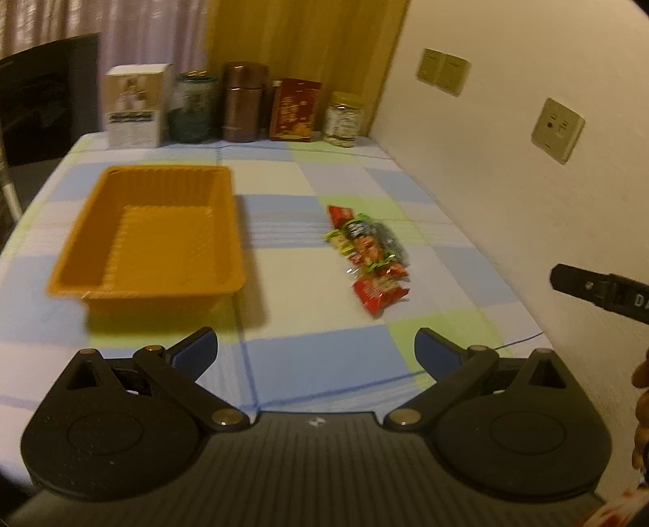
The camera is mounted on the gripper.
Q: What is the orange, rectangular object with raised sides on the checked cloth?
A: It is an empty plastic tray.
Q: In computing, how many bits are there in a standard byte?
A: Eight bits
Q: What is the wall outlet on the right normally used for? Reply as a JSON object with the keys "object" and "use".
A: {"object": "wall outlet", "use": "plugging in electrical devices to power them"}
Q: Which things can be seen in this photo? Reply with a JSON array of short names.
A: ["orange tray", "wrapped candies", "checked tablecloth", "white box", "dark red box", "jars", "wall switches", "wall outlet", "curtain", "gripper"]
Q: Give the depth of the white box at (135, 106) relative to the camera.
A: 50.7 cm
